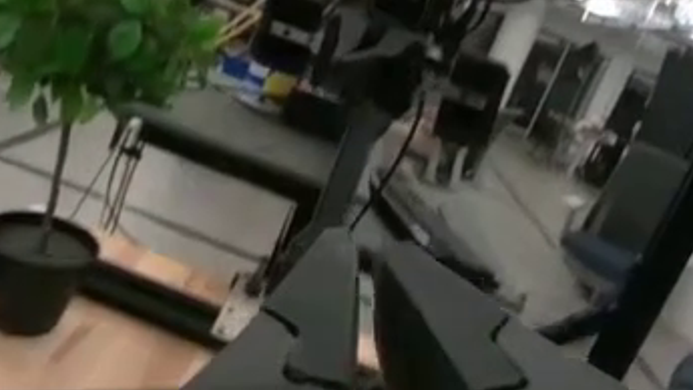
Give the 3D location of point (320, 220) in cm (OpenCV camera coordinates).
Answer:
(-3.2, 2.9, 77.4)

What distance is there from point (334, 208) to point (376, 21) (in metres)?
0.358

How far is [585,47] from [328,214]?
12.057 feet

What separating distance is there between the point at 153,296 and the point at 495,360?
2.502 ft

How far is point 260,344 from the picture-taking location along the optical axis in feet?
0.221

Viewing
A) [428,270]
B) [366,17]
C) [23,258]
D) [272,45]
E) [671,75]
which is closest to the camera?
[428,270]

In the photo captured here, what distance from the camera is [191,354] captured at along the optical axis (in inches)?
28.82

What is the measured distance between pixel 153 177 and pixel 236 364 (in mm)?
3172

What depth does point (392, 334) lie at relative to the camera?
0.090 metres

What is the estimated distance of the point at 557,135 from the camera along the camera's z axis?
4138mm

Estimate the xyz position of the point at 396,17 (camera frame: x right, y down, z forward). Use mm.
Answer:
(34, -122, 442)

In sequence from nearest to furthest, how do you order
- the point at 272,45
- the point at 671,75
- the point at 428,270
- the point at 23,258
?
the point at 428,270 → the point at 272,45 → the point at 23,258 → the point at 671,75

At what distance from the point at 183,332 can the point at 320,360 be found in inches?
29.00

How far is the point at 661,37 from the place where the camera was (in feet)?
12.854

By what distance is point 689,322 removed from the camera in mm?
3924

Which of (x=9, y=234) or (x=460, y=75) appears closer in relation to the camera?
(x=460, y=75)

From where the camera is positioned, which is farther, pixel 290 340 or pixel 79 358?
pixel 79 358

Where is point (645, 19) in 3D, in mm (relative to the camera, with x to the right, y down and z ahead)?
(1790, -1057, 3915)

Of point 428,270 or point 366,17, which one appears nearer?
point 428,270

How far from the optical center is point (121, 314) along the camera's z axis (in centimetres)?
74.4

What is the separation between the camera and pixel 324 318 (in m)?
0.074

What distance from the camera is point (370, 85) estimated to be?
0.432m

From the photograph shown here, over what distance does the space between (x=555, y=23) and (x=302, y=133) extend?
325.1 centimetres
